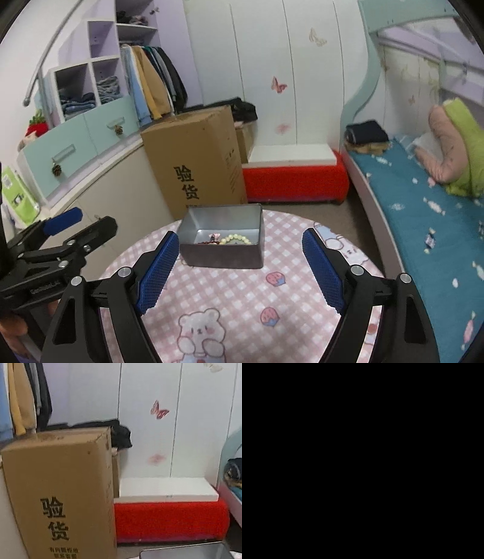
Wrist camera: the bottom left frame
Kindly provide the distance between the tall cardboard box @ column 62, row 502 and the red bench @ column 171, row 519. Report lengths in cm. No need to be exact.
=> 74
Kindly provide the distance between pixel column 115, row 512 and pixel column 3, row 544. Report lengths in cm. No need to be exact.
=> 70
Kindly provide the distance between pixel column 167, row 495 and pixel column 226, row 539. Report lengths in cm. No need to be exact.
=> 64
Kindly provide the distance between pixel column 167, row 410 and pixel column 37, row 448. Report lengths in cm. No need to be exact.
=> 97
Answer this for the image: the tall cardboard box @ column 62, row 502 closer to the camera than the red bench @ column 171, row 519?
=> Yes
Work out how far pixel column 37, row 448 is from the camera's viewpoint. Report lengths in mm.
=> 813
